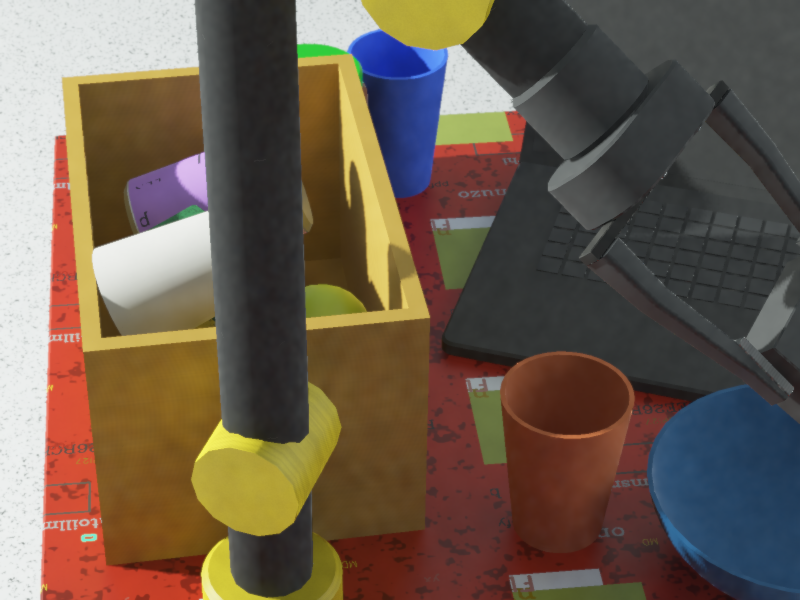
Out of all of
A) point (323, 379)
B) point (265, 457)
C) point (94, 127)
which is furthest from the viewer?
point (94, 127)

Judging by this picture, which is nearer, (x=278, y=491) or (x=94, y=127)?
(x=278, y=491)

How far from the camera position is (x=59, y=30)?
3100mm

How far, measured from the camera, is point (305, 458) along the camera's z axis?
44.61 inches

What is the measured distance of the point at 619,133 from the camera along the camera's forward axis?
0.930m

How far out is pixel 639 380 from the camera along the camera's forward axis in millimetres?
1393

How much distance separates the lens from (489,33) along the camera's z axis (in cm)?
93.4

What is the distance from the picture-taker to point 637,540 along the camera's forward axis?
128.6cm

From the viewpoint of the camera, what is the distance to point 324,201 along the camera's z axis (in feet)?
4.856

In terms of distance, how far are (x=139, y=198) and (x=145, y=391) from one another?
20.4cm

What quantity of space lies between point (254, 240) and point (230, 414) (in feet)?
0.410

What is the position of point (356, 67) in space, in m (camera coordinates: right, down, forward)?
(-0.031, -0.168, 1.477)

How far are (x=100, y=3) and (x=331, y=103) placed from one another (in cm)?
181.4

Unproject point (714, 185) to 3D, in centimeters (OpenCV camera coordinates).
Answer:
(24.1, -8.8, 156.8)

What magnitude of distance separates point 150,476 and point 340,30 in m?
1.953

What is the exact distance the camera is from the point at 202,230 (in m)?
1.209

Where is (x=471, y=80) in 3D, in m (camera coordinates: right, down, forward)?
(0.105, -0.322, 2.998)

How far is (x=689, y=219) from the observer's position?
154.0cm

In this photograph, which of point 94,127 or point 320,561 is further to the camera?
point 94,127

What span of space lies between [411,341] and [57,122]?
5.879ft

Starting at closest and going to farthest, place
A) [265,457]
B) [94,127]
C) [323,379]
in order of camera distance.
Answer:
1. [265,457]
2. [323,379]
3. [94,127]

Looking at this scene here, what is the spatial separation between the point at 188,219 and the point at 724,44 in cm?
52.5
